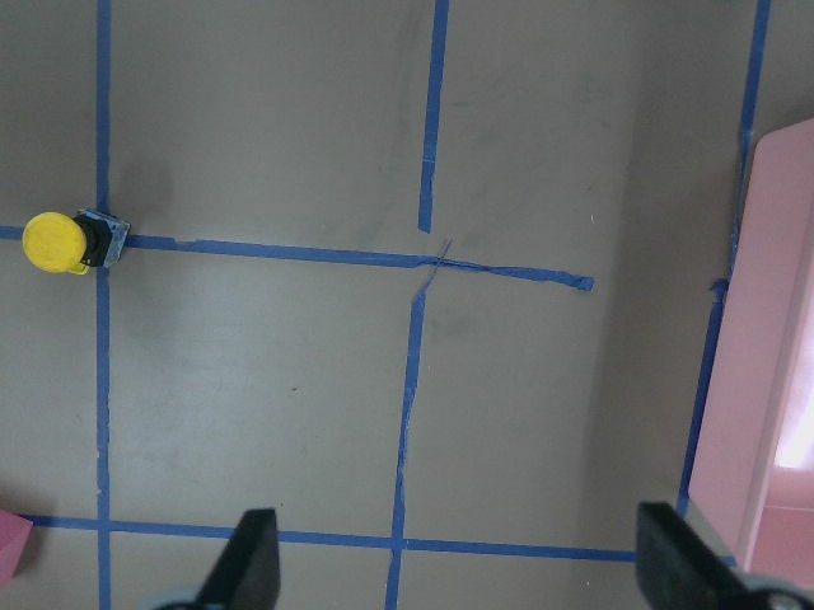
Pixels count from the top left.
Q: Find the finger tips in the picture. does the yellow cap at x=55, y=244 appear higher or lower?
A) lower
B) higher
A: B
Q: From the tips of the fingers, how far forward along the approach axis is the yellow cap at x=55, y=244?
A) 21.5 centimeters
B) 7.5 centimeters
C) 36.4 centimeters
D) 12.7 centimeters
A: A
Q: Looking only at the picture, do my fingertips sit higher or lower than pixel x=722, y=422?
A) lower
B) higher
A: A
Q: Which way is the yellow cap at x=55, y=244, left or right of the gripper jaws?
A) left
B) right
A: A
